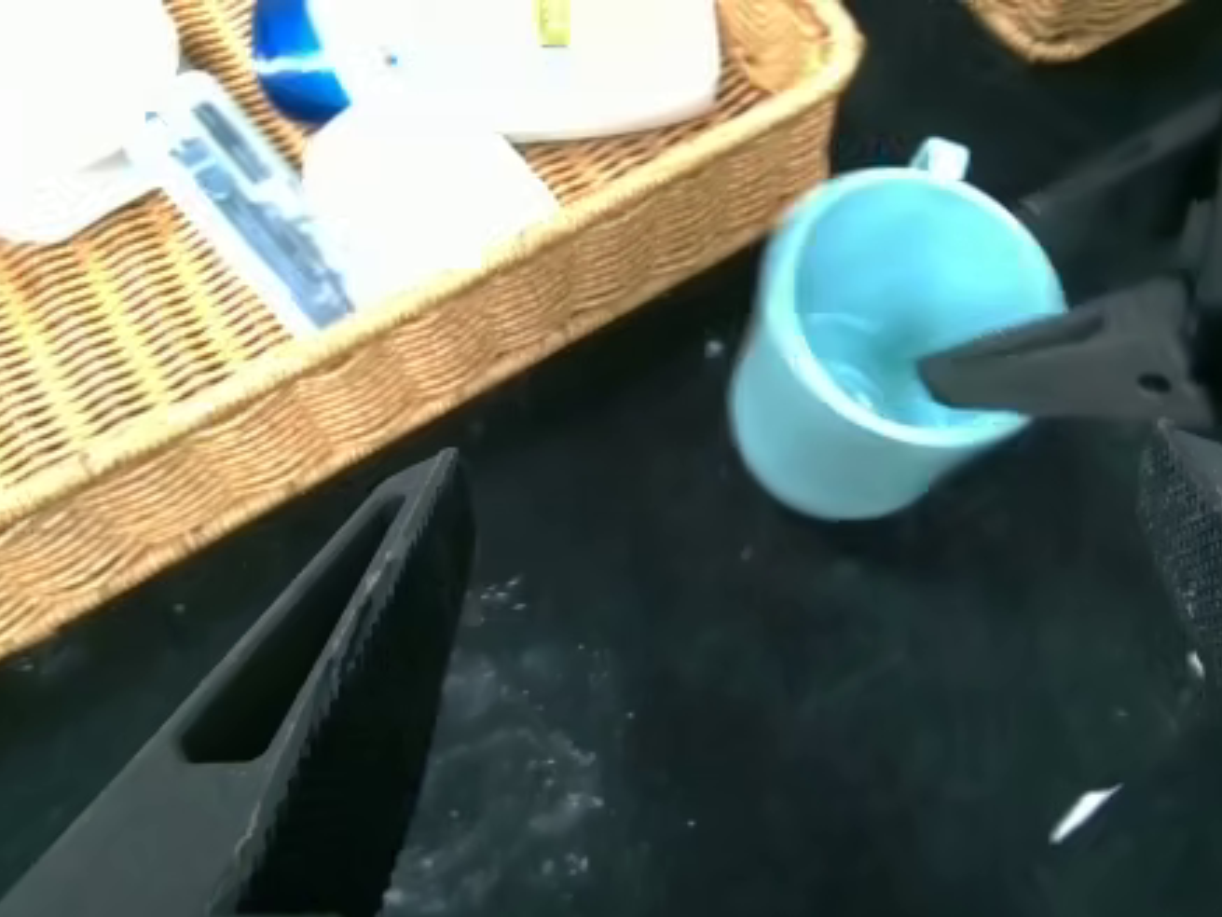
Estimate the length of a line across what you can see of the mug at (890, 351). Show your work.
True span ≈ 7.8 cm
Edge pixels: (795, 210), (964, 461)
Span in the image = √((964 − 795)² + (461 − 210)²) = 303 px
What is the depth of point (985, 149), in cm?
37.2
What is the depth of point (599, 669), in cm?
29.1
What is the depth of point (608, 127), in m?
0.340
